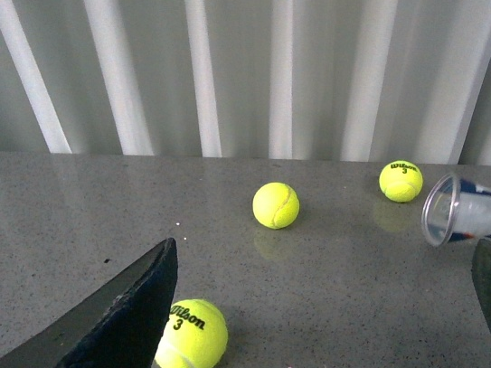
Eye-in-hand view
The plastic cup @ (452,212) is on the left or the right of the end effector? Pretty sure it's right.
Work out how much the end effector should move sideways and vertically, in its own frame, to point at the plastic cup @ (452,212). Shift 140 millimeters right and 121 millimeters down.
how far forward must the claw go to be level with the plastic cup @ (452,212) 190 millimeters or so.
